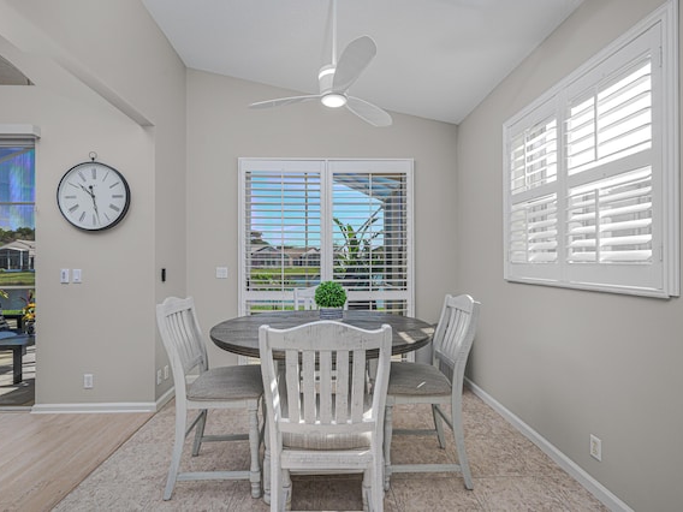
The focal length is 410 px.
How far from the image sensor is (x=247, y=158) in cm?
411

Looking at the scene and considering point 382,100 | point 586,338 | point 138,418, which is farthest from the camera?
point 382,100

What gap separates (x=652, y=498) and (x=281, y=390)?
174cm

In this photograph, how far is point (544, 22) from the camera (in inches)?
101

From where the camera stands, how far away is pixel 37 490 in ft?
7.12

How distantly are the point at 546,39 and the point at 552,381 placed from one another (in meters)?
2.22

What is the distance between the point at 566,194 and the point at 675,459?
4.67 ft

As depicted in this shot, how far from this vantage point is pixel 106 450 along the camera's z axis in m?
2.63

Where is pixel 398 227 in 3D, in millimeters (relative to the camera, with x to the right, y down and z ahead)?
(587, -291, 4211)

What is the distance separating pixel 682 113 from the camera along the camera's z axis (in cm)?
168

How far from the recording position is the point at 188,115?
409 cm

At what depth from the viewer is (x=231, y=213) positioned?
411 cm

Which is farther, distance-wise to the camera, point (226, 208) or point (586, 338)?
point (226, 208)

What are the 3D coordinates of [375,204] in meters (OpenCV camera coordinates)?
(0.35, -0.52, 4.18)

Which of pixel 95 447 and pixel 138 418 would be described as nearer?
pixel 95 447

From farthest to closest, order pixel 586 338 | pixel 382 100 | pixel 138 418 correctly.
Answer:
pixel 382 100, pixel 138 418, pixel 586 338

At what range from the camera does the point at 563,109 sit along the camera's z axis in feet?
8.21

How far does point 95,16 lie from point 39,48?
1.64ft

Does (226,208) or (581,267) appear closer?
(581,267)

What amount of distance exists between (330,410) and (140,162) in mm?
2697

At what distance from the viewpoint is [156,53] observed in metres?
3.36

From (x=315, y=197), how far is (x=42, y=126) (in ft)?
7.88

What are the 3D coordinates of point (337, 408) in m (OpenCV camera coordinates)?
(-0.02, 0.62, 1.66)
